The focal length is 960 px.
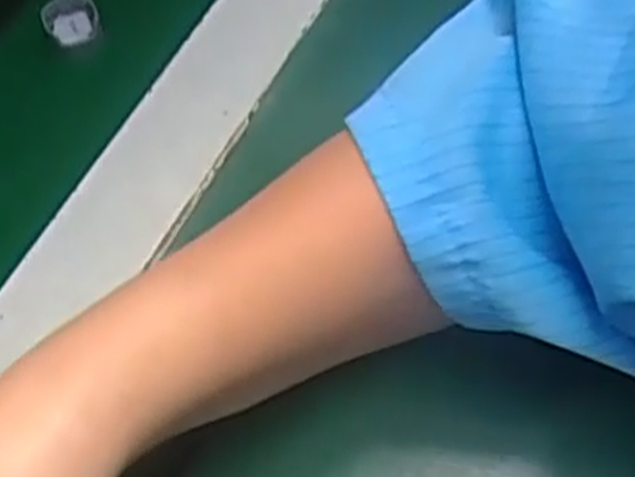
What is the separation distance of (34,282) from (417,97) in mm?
158

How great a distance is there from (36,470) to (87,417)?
0.017 m

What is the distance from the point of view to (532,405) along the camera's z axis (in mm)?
302

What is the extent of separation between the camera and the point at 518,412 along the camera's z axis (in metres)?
0.301

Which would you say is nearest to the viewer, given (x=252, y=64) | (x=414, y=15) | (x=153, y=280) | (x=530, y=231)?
(x=153, y=280)

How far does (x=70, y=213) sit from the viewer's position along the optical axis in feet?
1.237

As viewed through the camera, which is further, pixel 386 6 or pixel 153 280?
pixel 386 6

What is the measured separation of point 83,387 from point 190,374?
2.7cm

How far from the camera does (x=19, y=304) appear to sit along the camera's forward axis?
13.79 inches

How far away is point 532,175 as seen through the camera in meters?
0.288

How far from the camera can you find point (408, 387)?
0.304 meters

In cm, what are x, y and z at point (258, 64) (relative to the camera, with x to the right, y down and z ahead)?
(-2.7, -7.8, 44.9)

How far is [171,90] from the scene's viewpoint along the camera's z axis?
1.389 feet

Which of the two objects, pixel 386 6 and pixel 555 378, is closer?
pixel 555 378

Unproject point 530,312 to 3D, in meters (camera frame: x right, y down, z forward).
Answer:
(0.061, 0.021, 0.275)

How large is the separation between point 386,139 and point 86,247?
141mm

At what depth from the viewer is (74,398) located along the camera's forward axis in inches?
9.06

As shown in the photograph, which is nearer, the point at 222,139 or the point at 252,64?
the point at 222,139

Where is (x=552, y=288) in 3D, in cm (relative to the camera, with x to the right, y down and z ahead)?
(6.7, 1.5, 27.6)

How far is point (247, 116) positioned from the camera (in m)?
0.406

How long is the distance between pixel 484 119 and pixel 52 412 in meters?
0.146

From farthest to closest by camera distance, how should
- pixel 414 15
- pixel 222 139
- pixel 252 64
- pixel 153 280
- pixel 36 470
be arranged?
pixel 414 15
pixel 252 64
pixel 222 139
pixel 153 280
pixel 36 470

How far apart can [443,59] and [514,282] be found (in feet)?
0.275
